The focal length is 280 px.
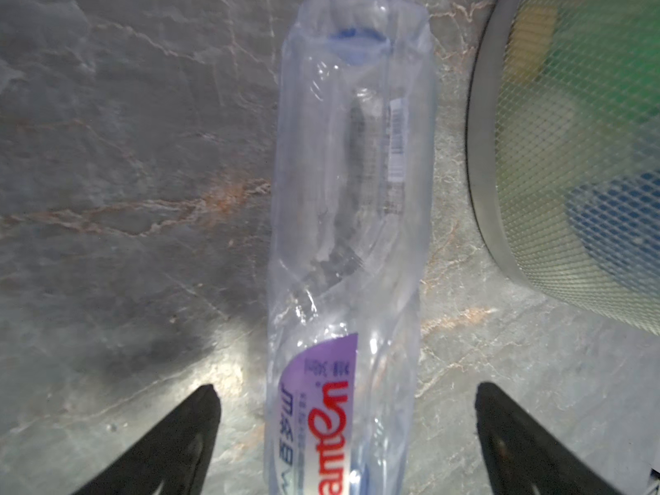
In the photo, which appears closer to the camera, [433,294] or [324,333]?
[324,333]

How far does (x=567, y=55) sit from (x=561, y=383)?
10.16 inches

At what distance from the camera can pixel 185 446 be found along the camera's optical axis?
3.19 inches

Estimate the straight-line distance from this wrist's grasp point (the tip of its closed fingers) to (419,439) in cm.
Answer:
11.7

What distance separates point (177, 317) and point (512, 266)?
0.18m

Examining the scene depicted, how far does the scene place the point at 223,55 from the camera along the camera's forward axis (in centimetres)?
10.1

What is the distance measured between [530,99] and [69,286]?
0.20 m

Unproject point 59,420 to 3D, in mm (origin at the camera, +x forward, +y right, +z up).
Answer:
(99, -92, -55)

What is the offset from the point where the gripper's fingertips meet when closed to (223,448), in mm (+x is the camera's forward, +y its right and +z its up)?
(30, -49, -32)

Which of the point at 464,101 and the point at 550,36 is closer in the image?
the point at 550,36

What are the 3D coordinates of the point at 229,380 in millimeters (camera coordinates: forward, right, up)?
(121, -42, -53)

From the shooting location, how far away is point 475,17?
143 millimetres

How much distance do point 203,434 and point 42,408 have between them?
56 mm

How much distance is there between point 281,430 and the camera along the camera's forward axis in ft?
0.29

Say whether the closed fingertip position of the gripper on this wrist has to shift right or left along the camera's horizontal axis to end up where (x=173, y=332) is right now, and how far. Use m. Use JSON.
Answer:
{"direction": "left", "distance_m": 0.062}

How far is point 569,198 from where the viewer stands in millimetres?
119

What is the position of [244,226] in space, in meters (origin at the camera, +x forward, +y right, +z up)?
(0.113, -0.034, 0.008)

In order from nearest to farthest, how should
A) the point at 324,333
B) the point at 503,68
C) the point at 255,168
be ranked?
1. the point at 324,333
2. the point at 255,168
3. the point at 503,68

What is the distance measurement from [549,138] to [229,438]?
191mm

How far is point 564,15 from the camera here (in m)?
0.12

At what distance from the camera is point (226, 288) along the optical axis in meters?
0.11

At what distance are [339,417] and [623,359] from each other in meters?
0.40

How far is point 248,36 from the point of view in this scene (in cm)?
10.3

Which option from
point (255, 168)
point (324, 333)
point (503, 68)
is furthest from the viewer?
point (503, 68)

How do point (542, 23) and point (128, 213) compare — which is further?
point (542, 23)

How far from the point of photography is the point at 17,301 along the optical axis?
90 mm

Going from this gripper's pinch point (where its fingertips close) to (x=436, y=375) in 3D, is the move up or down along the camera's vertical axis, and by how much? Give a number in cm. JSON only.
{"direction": "down", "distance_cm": 2.5}
